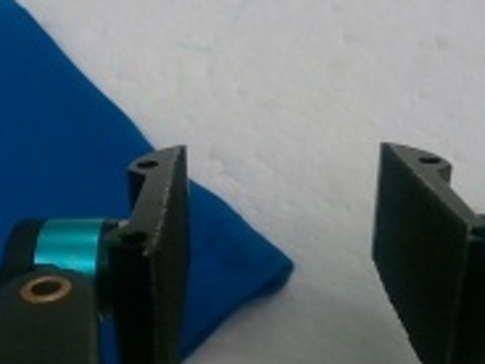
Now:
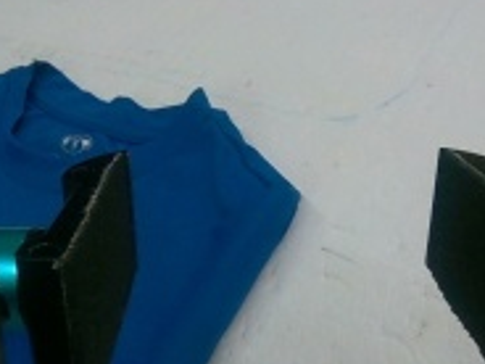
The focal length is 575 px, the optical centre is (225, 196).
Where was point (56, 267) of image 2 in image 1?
on the gripper
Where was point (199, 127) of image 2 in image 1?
out of view
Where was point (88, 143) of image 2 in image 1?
out of view
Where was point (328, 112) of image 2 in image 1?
out of view
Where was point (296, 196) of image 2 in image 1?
out of view
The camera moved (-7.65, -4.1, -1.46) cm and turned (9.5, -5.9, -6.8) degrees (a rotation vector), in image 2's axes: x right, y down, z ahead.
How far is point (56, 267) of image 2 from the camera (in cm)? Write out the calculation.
In image 1: it moves with the camera, so can't triangulate
Depth by eye: about 7.4 cm
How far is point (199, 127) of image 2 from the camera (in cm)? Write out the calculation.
In image 1: out of view, so can't triangulate
Depth by eye: about 25.3 cm
